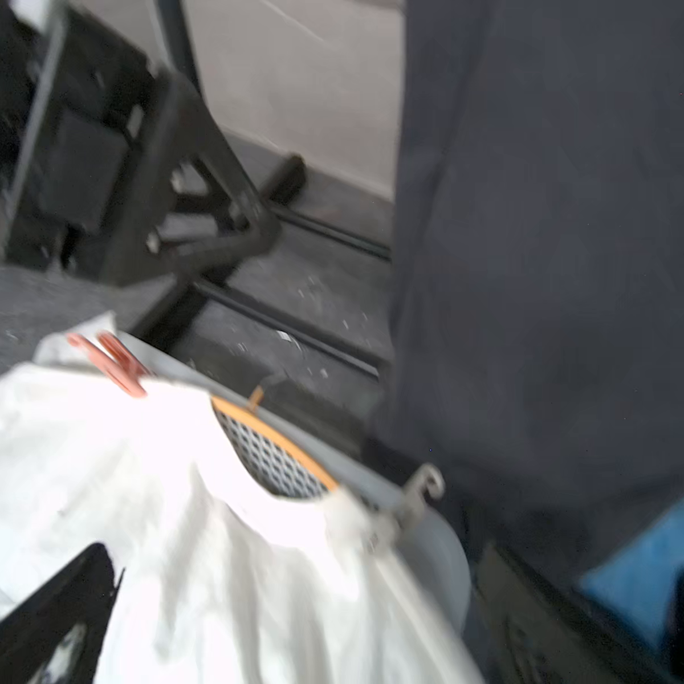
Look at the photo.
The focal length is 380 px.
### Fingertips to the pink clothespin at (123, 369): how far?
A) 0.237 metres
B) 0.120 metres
A)

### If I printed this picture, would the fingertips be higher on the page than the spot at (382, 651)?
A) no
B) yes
B)

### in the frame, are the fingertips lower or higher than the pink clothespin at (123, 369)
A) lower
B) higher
A)

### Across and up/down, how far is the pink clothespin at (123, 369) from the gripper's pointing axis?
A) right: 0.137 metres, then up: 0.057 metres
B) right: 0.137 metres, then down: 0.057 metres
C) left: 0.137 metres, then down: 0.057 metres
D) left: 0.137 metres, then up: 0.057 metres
C)

